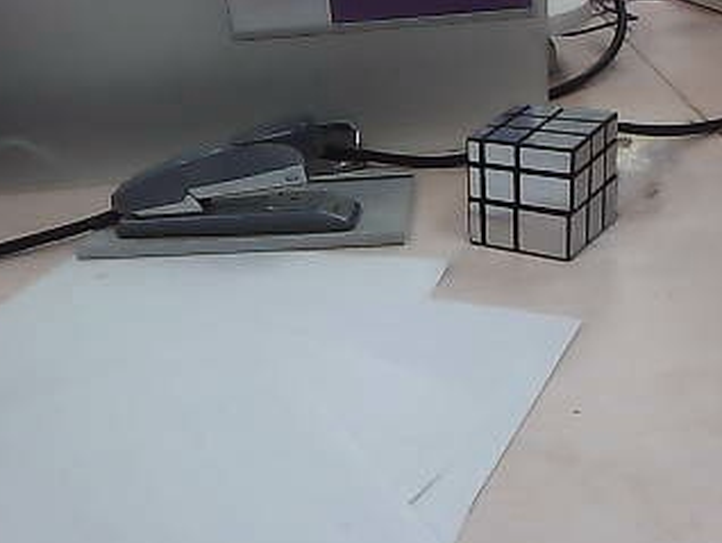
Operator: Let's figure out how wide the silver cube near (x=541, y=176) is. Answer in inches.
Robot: About 3.0 inches across.
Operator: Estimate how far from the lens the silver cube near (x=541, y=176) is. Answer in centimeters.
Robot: 49.7 centimeters.
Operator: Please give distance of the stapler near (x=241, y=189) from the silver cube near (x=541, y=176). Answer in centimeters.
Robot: approx 16.7 centimeters
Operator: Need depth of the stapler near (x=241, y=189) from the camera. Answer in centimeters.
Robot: That's 56.3 centimeters.
